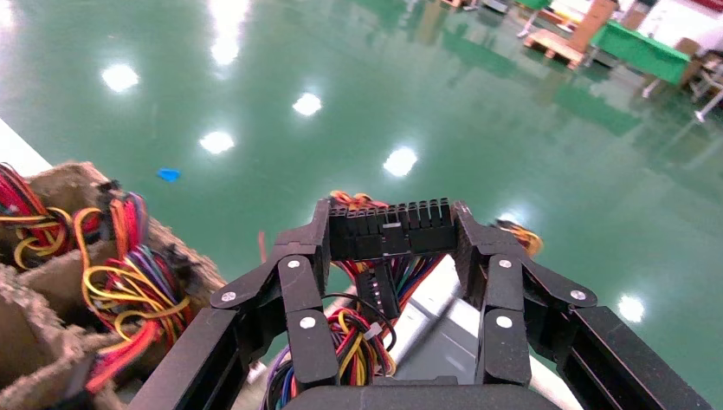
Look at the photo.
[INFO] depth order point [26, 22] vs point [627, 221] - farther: Point [627, 221]
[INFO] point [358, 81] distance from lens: 9.7 feet
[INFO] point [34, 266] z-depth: 1.2 feet
